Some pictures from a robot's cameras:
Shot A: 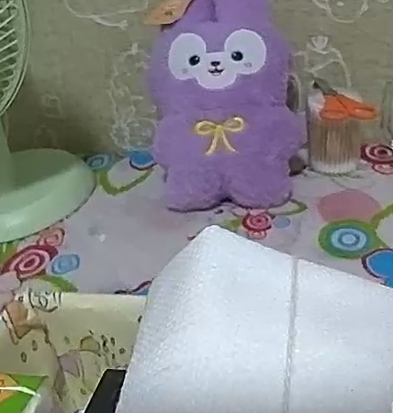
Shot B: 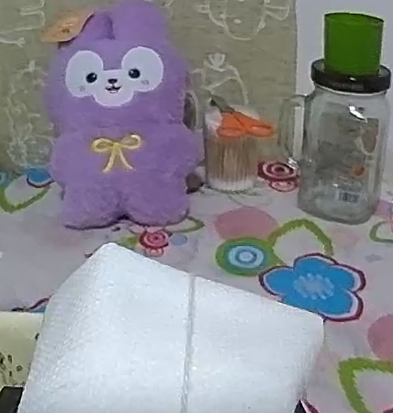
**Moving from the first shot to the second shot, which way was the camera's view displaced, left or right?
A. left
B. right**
B

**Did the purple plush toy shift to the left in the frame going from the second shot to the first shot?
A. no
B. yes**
A

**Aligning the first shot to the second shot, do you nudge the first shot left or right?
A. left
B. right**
A

